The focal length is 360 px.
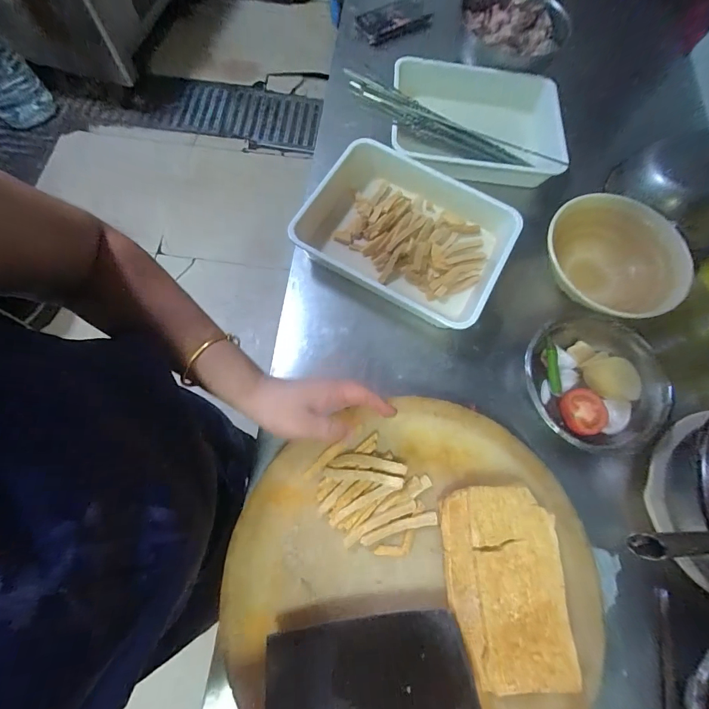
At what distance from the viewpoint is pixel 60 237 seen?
28.0 cm

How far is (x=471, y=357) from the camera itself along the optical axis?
578 millimetres

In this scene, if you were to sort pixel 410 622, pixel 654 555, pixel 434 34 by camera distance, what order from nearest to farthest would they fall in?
pixel 654 555
pixel 410 622
pixel 434 34

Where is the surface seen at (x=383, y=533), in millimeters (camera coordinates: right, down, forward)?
(33, 206, 418)

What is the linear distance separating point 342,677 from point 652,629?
1.334ft

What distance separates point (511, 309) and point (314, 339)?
1.172ft

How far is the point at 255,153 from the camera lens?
178.5 cm

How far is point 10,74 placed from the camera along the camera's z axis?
1534 mm

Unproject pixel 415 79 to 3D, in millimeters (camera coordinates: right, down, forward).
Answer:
(120, -547, 719)

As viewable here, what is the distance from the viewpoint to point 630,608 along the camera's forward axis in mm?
473

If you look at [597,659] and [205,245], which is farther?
[205,245]

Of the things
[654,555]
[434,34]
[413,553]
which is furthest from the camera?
[434,34]

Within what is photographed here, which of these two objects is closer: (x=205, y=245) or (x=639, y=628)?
(x=639, y=628)

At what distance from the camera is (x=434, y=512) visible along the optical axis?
43.3cm

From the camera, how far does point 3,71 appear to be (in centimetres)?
151.8

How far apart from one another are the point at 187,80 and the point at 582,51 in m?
2.147

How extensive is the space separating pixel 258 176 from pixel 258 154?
0.338 ft

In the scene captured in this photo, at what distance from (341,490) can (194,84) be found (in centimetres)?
250.9

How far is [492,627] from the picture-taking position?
375 mm

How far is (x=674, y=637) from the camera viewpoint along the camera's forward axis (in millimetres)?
446

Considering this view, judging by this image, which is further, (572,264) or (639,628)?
(572,264)

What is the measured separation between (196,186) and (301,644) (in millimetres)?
2026

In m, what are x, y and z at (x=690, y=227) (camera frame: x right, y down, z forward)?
(0.570, -0.215, 0.613)
